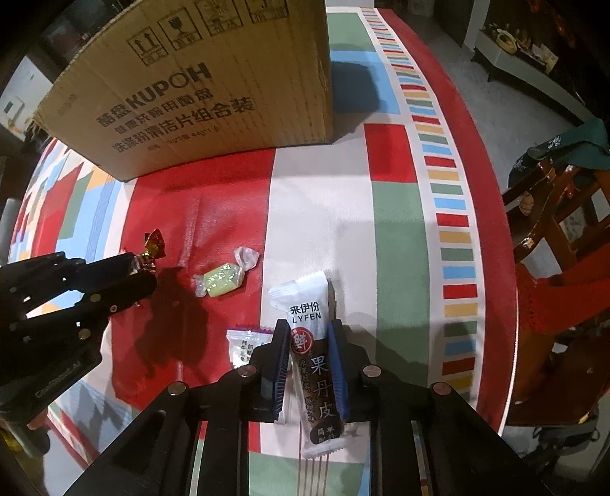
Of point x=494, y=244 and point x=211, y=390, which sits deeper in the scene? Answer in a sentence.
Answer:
It would be point x=494, y=244.
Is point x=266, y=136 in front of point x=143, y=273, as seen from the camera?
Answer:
no
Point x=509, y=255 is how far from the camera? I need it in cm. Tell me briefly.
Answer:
Estimated at 12.6 centimetres.
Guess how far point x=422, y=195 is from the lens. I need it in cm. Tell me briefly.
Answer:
Close to 14.7 centimetres.
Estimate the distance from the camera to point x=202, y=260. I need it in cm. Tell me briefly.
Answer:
15.8 centimetres from the camera.
